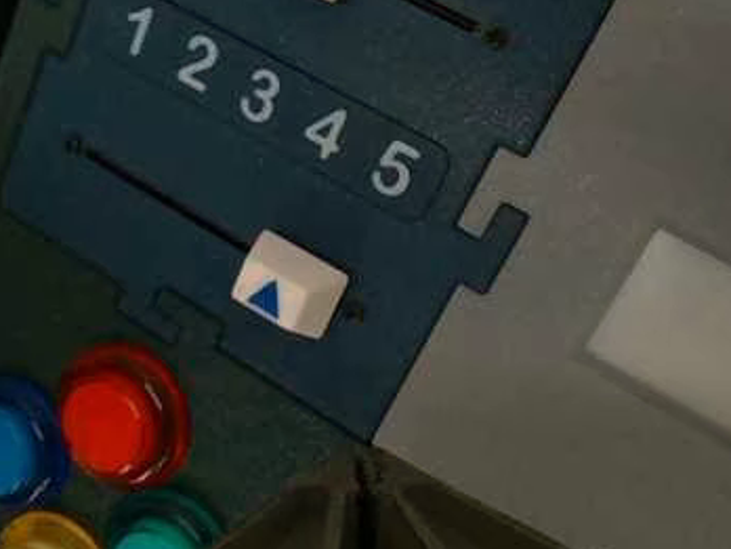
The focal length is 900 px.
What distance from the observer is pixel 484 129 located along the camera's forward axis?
0.16 meters

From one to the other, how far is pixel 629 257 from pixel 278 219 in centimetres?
6.5

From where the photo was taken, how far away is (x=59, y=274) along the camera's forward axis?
195 mm

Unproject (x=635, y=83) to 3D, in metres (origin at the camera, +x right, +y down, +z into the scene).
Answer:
(0.044, -0.031, 0.153)

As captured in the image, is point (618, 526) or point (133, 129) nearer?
point (618, 526)

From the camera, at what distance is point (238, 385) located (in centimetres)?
18.4

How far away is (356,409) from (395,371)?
12 millimetres

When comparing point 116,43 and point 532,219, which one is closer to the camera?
point 532,219

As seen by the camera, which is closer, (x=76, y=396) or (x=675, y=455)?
(x=675, y=455)

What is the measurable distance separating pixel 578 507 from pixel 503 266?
47 millimetres

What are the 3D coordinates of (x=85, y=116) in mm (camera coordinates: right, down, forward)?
(-59, -33, 187)

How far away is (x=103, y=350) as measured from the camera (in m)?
0.19

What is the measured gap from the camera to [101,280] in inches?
7.53

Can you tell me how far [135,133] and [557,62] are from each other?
85mm

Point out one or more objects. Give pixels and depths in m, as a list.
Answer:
- bottom slider [288, 289]: 0.162 m

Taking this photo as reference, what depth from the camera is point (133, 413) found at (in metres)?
0.18

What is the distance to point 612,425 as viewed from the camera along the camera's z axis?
0.16 metres

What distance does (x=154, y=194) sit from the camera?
0.18 meters
